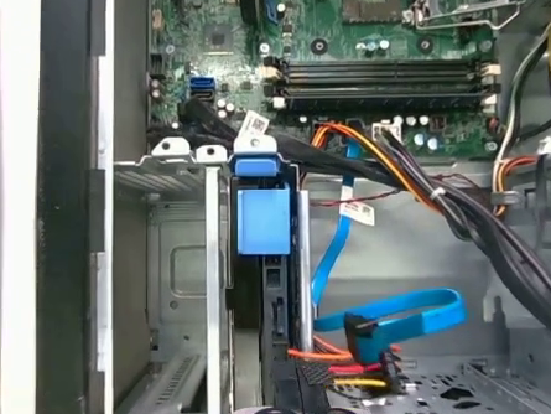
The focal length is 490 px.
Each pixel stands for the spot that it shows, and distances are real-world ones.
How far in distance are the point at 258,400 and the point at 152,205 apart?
18.8 centimetres

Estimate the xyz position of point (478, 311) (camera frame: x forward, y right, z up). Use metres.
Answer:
(0.355, 0.146, -0.075)

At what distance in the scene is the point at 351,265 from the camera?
14.00 inches

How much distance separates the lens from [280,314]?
0.202 m

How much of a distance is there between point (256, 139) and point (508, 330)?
0.261 meters

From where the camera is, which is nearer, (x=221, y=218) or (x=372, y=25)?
(x=221, y=218)

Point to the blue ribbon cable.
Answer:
[401, 324]

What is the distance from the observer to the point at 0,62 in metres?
0.359

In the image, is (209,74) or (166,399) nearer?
(166,399)

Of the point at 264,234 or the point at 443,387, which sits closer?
the point at 264,234

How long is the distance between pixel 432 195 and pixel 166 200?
181 mm

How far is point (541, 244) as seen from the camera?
0.891ft

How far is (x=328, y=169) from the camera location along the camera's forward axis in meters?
0.286

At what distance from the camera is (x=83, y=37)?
183 millimetres

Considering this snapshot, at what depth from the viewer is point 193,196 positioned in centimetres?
34.1

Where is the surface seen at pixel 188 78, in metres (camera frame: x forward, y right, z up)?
(0.341, -0.061, 0.090)

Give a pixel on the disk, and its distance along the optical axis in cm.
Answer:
(266,252), 19.7 cm

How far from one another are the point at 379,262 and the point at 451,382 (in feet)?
0.300

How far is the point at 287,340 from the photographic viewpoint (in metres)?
0.203
